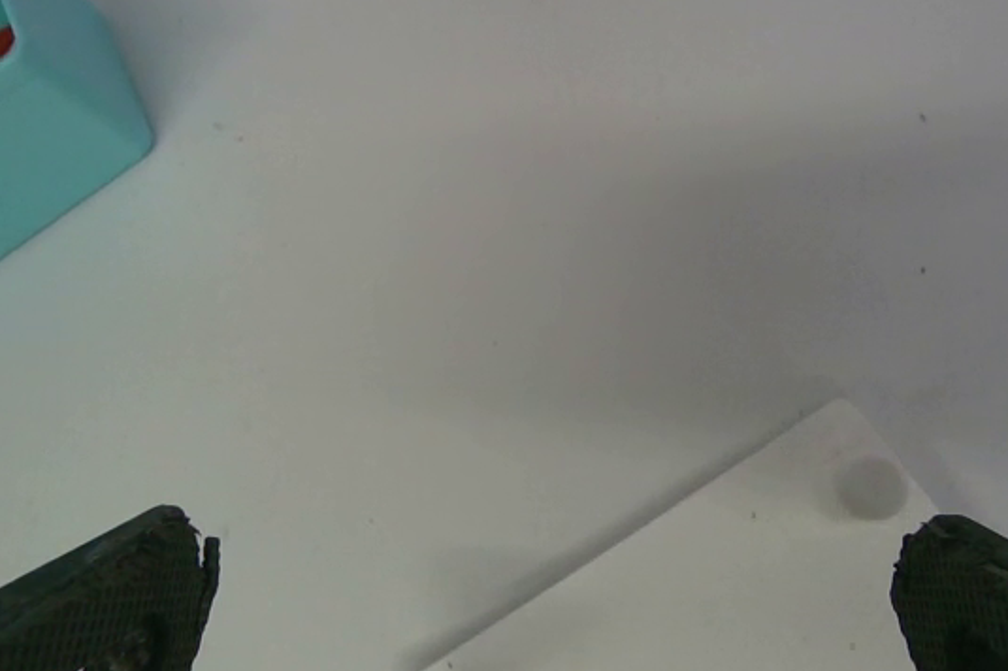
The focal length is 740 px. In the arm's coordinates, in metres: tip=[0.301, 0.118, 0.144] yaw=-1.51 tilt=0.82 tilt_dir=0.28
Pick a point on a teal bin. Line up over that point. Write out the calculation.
Teal bin: at (42, 125)
Going straight down, the gripper lands at: (643, 552)
Error right in the image ≈ -0.205 m
Error up in the image ≈ 0.149 m
Image right, in the arm's axes = (cos(yaw), sin(yaw)) = (cos(-1.51), sin(-1.51)) = (0.061, -0.998)
Image up, in the arm's axes = (-sin(yaw), cos(yaw)) = (0.998, 0.061)
Move = error right × image right + error up × image up = -0.205 × (0.061, -0.998) + 0.149 × (0.998, 0.061) = (0.136, 0.214) m
Target = tip + move = (0.301, 0.118) + (0.136, 0.214) = (0.437, 0.332) m
Distance to move = √(0.136² + 0.214²) = 0.254 m
Lined up already (within 0.02 m)? 0.254 ≥ 0.02, so no
